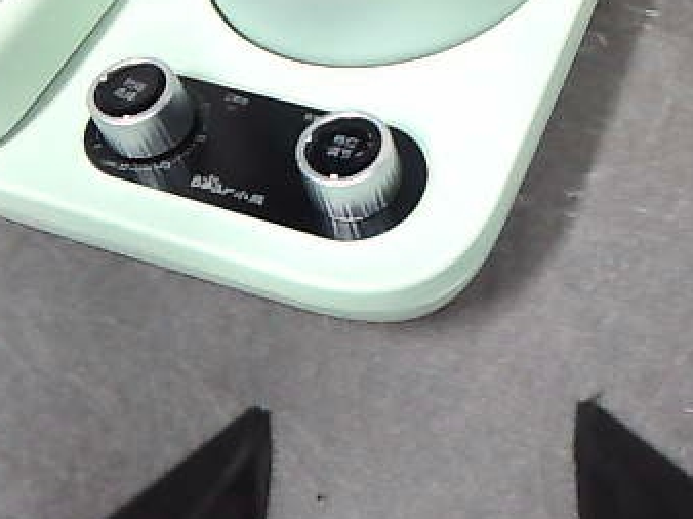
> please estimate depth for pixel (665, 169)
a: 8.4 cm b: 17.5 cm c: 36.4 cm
c
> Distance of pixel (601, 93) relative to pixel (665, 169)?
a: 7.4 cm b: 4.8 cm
b
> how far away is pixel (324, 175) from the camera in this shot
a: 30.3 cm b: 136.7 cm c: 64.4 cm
a
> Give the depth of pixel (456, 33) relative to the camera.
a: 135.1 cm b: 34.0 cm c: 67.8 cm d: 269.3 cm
b
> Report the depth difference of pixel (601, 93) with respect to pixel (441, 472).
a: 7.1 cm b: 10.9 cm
a
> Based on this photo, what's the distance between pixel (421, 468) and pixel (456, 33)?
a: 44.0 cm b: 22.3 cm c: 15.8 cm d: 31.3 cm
c
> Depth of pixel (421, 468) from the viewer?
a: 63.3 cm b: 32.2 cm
b
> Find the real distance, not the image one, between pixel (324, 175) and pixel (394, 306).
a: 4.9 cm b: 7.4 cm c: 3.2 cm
a
